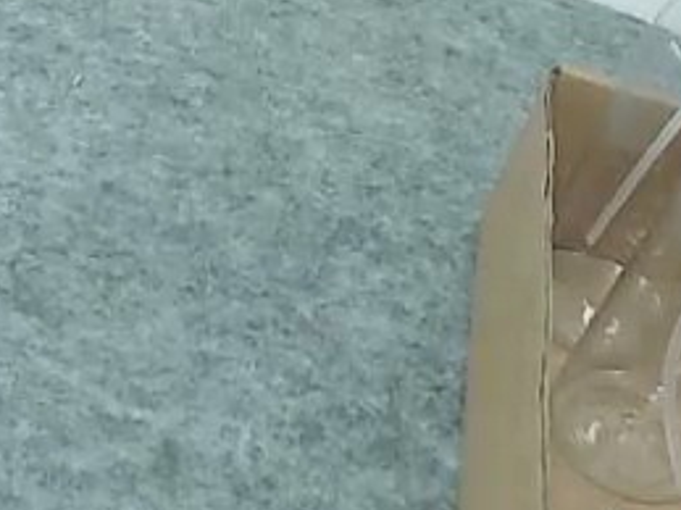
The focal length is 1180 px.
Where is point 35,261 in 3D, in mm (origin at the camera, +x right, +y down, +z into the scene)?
(-74, 2, 287)

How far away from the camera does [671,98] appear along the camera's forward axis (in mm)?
266

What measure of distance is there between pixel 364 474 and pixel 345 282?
0.213 ft

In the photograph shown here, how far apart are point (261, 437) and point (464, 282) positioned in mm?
89

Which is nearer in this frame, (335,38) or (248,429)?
(248,429)

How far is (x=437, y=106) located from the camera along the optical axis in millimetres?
394

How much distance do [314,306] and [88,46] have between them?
12.2 cm

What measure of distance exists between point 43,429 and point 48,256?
5.7 centimetres

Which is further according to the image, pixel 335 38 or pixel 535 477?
pixel 335 38

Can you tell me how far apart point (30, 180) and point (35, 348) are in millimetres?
62

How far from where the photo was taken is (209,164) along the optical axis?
336 mm

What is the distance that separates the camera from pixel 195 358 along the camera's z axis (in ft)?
0.906

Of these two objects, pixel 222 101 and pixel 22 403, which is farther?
pixel 222 101

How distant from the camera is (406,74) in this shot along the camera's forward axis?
40.2cm

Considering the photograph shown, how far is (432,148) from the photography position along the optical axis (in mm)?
374

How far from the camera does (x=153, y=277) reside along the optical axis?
0.294m

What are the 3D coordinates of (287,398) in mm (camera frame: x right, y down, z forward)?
(-12, 33, 275)

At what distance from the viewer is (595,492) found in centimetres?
28.2

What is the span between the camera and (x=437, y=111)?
1.282ft

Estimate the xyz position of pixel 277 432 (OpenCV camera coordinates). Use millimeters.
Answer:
(-14, 40, 266)

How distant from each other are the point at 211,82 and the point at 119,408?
0.140m
